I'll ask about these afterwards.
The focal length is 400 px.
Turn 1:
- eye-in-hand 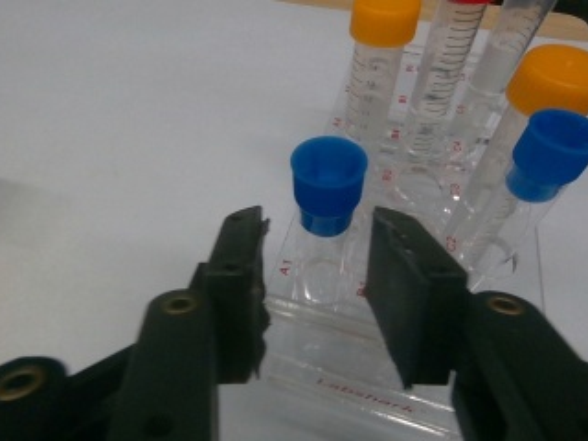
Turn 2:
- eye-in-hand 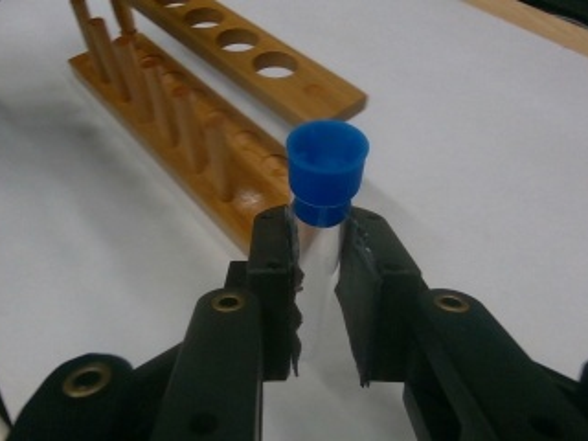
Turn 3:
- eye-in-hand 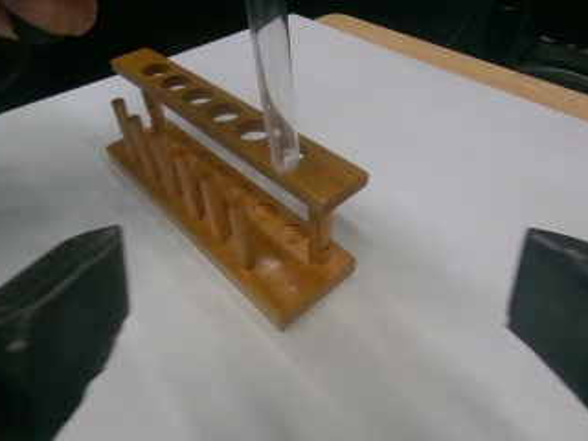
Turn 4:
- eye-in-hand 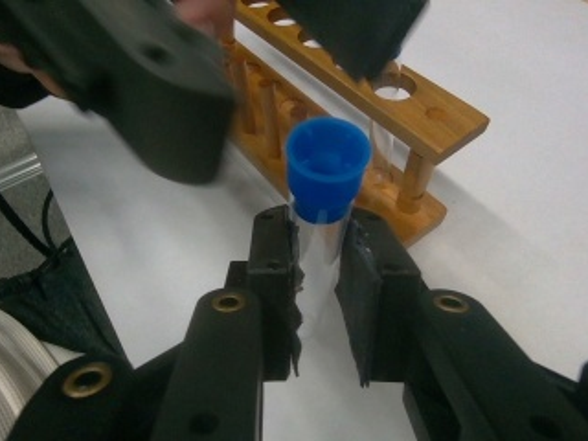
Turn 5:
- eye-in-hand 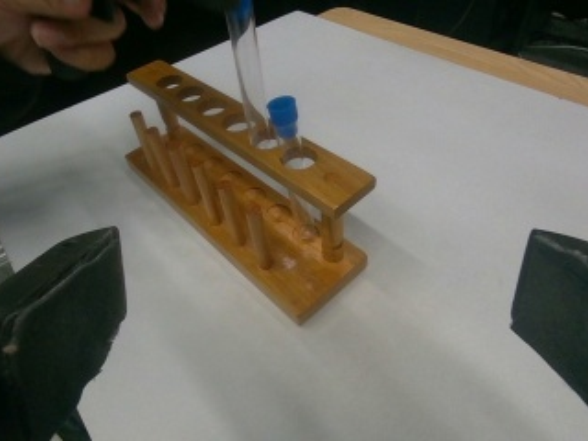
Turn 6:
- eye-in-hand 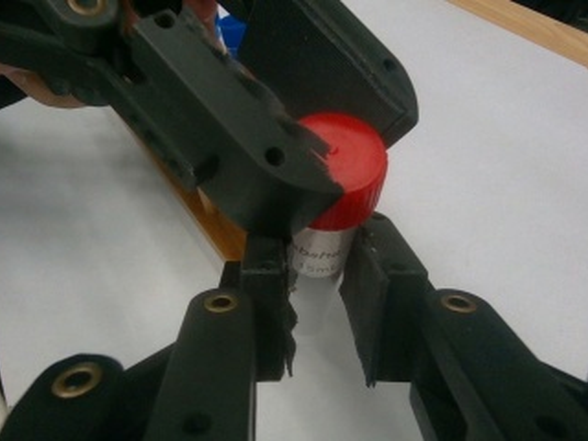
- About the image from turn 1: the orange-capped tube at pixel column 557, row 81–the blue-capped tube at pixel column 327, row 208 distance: 2.6 inches
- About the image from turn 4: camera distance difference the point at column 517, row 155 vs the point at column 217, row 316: 8.7 inches
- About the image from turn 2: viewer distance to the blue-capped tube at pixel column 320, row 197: 2.8 inches
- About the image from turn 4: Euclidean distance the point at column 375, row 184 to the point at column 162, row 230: 5.6 inches
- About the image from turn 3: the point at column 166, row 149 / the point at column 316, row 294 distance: 5.5 inches
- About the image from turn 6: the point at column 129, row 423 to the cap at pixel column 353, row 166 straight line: 2.2 inches
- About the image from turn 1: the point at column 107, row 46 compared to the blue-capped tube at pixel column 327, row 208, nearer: the blue-capped tube at pixel column 327, row 208
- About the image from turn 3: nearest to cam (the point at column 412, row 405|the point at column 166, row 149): the point at column 412, row 405
